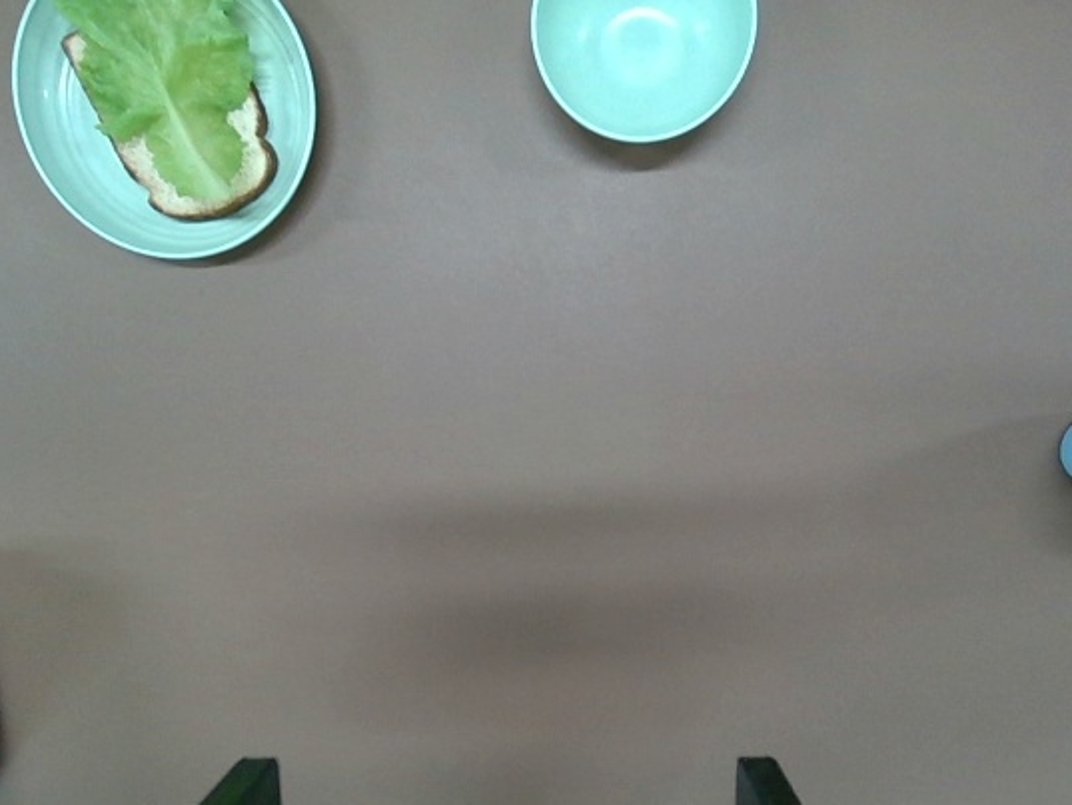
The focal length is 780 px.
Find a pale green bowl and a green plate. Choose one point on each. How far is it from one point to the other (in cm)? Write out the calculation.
Pale green bowl: pixel (639, 64), depth ≈ 50.7 cm
Green plate: pixel (80, 168), depth ≈ 52.6 cm
Difference across the image ≈ 38.6 cm
Depth difference = 52.6 − 50.7 = 1.9 cm
Total distance = √(difference across the image² + depth difference²) = √(38.6² + 1.9²) = 38.6 cm
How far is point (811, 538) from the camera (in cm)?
57.4
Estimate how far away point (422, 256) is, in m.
0.541
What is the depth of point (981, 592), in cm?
57.8
